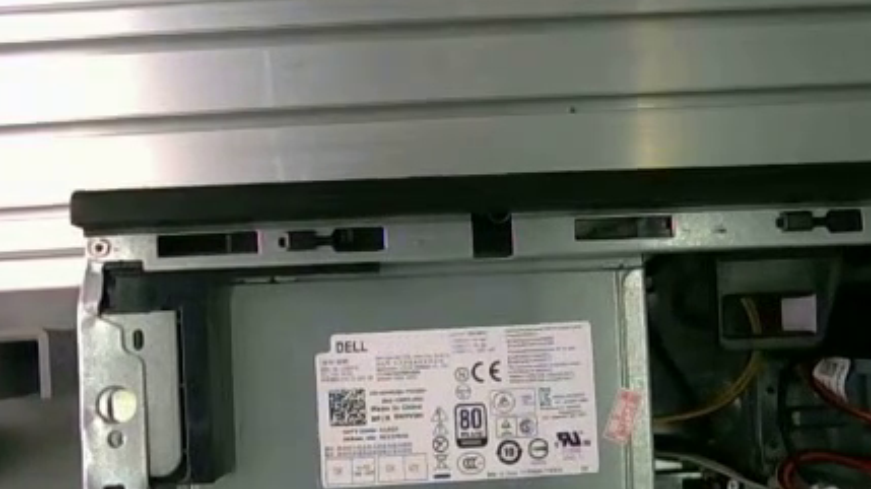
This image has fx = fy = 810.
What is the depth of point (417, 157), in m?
0.382
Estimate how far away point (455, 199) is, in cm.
21.1
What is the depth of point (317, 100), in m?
0.382
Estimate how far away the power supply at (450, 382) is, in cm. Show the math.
Actual span ≈ 13.7 cm
Edges: (138, 398), (645, 373)
Span in pixels = √((645 - 138)² + (398 - 373)²) = 508 px
Distance = focal length × actual span / span in pixels = 810 × 13.7 / 508 = 21.8 cm
